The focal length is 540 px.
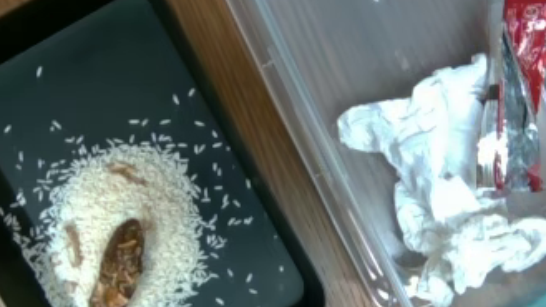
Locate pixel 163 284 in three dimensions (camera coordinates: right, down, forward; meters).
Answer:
(-0.078, 0.093, 0.372)

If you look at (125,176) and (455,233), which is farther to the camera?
(125,176)

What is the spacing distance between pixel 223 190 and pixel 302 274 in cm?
8.3

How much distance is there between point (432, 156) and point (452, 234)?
1.99 inches

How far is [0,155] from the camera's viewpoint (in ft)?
1.216

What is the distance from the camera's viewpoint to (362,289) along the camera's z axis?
38.5cm

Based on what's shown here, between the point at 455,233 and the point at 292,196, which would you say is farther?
the point at 292,196

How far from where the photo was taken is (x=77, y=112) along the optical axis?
0.374 meters

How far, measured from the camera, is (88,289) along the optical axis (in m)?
0.363

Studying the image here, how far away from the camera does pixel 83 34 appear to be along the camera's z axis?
0.377 meters

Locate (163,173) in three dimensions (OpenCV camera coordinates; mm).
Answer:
(-76, 14, 376)

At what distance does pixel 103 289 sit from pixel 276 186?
138mm

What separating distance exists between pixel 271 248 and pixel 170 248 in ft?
0.234

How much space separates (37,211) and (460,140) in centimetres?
28.7

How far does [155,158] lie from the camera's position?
0.376 m

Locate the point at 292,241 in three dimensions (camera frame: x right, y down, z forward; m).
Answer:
(0.014, 0.063, 0.381)

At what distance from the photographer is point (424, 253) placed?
1.190ft

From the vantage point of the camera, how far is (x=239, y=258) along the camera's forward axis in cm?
37.9

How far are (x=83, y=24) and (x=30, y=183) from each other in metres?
0.116

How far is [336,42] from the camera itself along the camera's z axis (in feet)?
1.275
